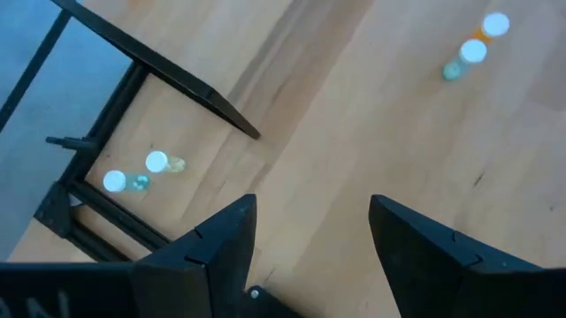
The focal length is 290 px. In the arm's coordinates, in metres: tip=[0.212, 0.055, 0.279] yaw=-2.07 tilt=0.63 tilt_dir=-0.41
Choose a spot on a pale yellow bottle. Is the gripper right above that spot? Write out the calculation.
Pale yellow bottle: pixel (162, 162)
Going straight down, the gripper lands at: (307, 234)
Error right in the image ≈ -0.177 m
Error up in the image ≈ 0.083 m
Image right, in the arm's axes = (cos(yaw), sin(yaw)) = (cos(-2.07), sin(-2.07)) = (-0.479, -0.878)
Image up, in the arm's axes = (-sin(yaw), cos(yaw)) = (0.878, -0.479)
Move = error right × image right + error up × image up = -0.177 × (-0.479, -0.878) + 0.083 × (0.878, -0.479) = (0.158, 0.116) m
Target = tip + move = (0.212, 0.055) + (0.158, 0.116) = (0.370, 0.171) m
Length of the move = √(0.158² + 0.116²) = 0.196 m
Lined up (within 0.02 m)? 0.196 ≥ 0.02, so no
